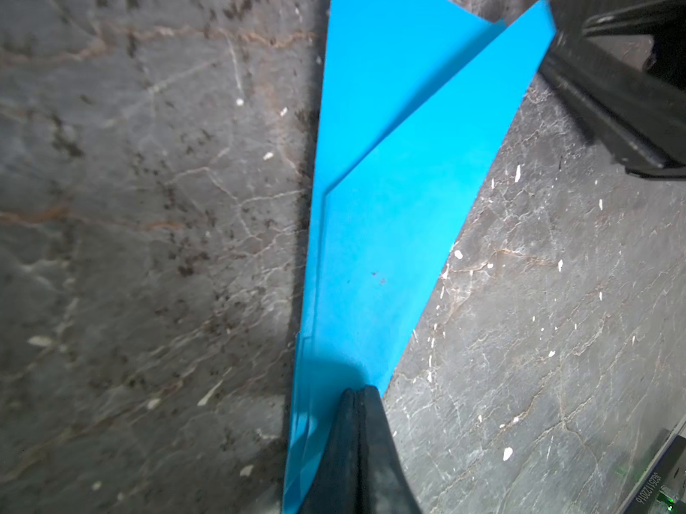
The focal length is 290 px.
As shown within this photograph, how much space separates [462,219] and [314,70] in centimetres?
6.7

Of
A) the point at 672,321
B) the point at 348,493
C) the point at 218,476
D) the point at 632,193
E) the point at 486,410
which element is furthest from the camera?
the point at 672,321

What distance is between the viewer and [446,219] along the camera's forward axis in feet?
0.323

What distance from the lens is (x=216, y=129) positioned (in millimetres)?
70

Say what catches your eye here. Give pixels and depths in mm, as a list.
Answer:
- paper plane [376,213]: 88 mm

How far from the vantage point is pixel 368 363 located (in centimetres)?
9.4

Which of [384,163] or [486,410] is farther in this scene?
[486,410]

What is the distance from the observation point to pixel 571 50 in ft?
0.332

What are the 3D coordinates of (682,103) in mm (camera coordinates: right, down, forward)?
(119, -50, 91)

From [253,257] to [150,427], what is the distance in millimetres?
45

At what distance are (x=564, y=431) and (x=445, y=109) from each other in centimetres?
20.3

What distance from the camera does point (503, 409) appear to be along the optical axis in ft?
0.469

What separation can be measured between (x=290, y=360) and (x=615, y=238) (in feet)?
0.709

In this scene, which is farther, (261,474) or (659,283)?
(659,283)

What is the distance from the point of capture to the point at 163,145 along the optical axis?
6.6cm

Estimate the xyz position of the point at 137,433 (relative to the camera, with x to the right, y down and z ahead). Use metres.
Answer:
(-0.049, 0.039, 0.073)

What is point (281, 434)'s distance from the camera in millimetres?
90

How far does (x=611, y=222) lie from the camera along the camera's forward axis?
6.71 inches
